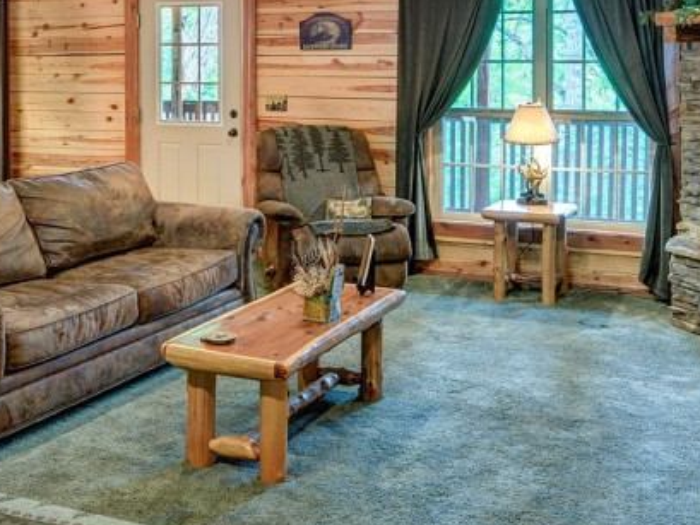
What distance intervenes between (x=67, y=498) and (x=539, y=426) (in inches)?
71.0

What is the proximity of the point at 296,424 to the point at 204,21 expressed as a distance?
4475 mm

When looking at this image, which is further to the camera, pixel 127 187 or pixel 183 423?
pixel 127 187

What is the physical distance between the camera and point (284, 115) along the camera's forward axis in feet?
25.3

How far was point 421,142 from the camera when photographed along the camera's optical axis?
7278 millimetres

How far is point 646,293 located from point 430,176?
5.19 ft

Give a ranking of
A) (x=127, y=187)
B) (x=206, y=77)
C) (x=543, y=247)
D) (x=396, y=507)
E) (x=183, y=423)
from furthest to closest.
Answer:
1. (x=206, y=77)
2. (x=543, y=247)
3. (x=127, y=187)
4. (x=183, y=423)
5. (x=396, y=507)

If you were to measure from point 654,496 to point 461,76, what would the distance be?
13.1 ft

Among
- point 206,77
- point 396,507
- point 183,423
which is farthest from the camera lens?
point 206,77

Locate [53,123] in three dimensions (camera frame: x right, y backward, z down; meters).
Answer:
(-2.30, -8.60, -1.08)

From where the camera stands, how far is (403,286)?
6.66 metres

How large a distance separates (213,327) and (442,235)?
3.70 m

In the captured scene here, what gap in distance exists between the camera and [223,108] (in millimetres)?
7947

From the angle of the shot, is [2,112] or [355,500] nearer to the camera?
[355,500]

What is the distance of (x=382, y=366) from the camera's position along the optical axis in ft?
16.3

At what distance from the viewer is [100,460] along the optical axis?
3824mm

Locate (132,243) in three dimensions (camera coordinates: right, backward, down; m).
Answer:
(-1.05, -5.33, -0.09)

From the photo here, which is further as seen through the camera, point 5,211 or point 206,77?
point 206,77

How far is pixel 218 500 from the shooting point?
137 inches

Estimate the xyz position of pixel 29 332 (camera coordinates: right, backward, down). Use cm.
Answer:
(-112, -387, 25)

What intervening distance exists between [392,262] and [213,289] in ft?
5.22

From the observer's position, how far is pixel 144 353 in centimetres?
468

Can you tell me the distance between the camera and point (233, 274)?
17.6ft
